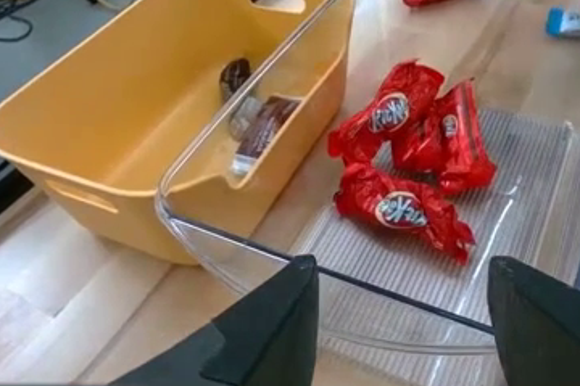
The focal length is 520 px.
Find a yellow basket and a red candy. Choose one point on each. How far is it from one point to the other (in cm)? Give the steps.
Yellow basket: pixel (92, 127), depth: about 33.0 cm
Red candy: pixel (401, 205), depth: about 28.2 cm
Difference across the image: about 19.8 cm
Depth difference = 33.0 - 28.2 = 4.8 cm
Total distance = sqrt(difference across the image^2 + depth difference^2) = sqrt(19.8^2 + 4.8^2) = 20.4 cm
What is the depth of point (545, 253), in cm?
28.1
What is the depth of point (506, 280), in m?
0.095
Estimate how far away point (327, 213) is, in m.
0.311
